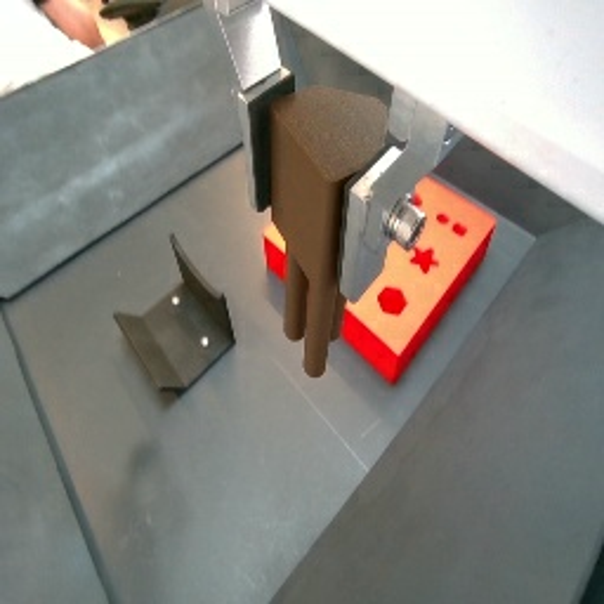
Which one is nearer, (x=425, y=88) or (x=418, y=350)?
(x=425, y=88)

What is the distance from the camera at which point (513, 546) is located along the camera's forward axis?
23.1 cm

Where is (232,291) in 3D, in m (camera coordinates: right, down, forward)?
(-0.091, -0.011, 0.536)

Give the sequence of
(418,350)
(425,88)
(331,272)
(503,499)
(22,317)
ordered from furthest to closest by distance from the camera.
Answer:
(22,317), (418,350), (503,499), (331,272), (425,88)

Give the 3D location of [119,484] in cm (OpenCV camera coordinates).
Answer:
(-19.5, 15.2, 40.4)

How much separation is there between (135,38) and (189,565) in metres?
0.64

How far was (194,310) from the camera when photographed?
0.51 m

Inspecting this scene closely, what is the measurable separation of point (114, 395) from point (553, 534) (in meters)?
0.45

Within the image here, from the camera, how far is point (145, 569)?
0.36m

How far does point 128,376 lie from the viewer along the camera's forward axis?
47.4 centimetres

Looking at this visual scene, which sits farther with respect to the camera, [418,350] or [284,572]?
[418,350]

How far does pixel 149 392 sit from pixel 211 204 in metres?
0.28

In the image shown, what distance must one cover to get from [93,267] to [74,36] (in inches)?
38.86

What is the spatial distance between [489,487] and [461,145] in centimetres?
44.4

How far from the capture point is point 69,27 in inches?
47.48

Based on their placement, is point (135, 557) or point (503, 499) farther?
point (135, 557)

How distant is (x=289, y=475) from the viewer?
399 mm

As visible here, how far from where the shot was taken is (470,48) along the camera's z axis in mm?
63

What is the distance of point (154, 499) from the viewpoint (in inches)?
15.52

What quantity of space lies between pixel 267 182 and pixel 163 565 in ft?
1.11

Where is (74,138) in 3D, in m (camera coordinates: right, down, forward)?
(-0.362, -0.202, 0.598)

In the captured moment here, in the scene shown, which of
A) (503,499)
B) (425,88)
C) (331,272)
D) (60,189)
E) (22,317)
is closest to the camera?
(425,88)

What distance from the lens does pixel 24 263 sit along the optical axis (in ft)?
1.84
